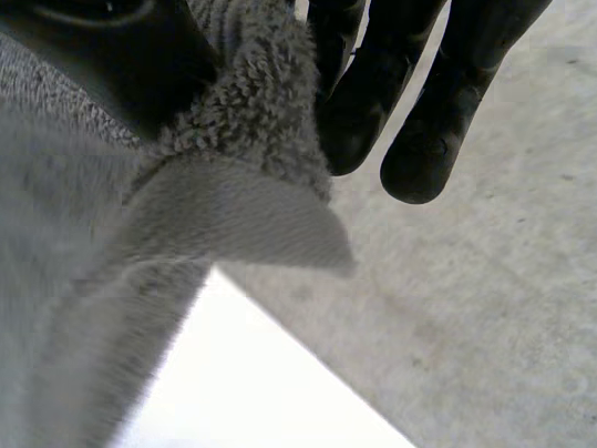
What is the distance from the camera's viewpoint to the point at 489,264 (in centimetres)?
62.3

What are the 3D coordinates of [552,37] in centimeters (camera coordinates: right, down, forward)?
(32.6, -24.0, 56.2)

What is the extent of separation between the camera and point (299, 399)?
0.618 metres

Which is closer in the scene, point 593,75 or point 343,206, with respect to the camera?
point 593,75

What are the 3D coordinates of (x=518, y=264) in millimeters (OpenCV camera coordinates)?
(300, 55, 609)

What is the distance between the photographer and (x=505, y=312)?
24.54 inches

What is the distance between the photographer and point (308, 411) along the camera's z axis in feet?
1.990

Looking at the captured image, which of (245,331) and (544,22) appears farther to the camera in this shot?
(245,331)

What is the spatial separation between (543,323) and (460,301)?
0.107 meters

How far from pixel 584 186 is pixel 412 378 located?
0.360m

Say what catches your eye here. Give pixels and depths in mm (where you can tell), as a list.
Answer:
- towel [61,254]
- table [260,397]: 574 mm
- wall [525,309]: 614 mm

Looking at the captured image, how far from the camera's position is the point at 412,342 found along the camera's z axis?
67.6cm

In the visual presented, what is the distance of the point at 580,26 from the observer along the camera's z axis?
1.803 feet

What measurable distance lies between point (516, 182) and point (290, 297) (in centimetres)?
38.3

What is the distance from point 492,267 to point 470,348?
0.123 meters

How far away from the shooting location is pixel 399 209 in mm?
657

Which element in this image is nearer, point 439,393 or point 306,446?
point 306,446

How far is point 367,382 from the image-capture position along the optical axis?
2.331 ft
